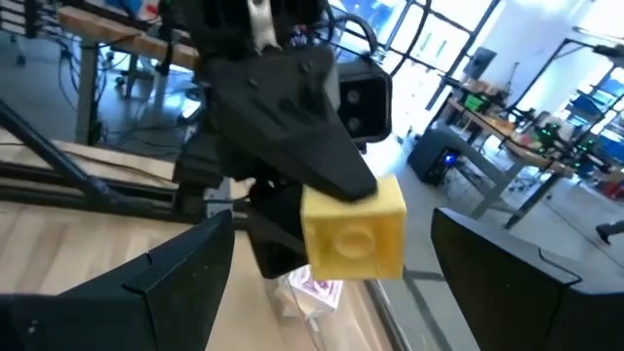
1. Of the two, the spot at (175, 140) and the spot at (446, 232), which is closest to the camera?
The spot at (446, 232).
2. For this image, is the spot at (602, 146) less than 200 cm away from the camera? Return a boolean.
False
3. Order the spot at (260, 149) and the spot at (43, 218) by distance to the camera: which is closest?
The spot at (260, 149).
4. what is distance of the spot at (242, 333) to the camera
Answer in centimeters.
Roughly 47.2 cm.
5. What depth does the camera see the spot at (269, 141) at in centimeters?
Roughly 11.4 cm.
